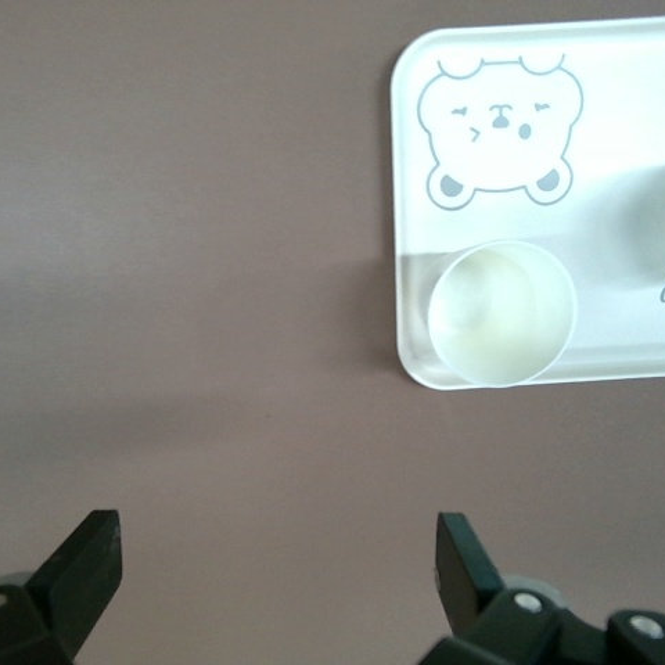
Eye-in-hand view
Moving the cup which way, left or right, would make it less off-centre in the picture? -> Left.
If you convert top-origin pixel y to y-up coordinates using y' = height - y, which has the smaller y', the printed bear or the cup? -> The cup.
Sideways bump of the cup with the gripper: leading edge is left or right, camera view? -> Right.
